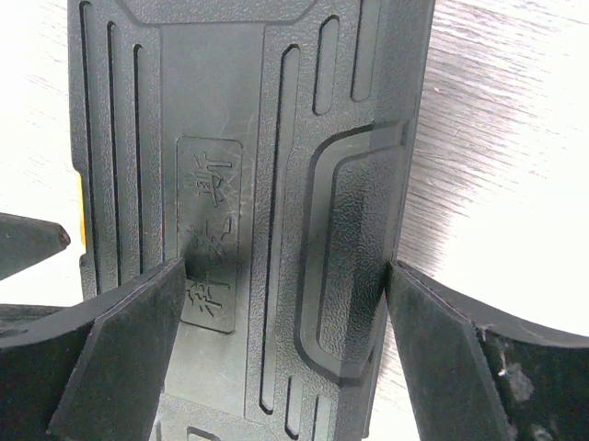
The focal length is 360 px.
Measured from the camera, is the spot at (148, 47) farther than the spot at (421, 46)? Yes.
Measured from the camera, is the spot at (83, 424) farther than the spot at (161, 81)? No.
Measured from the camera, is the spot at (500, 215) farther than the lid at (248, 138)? Yes.
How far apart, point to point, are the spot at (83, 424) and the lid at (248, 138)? 93 mm.
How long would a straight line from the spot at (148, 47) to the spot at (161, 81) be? 13 mm.
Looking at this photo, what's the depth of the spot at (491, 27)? 152 mm.
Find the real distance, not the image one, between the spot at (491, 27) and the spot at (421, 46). 71 mm.
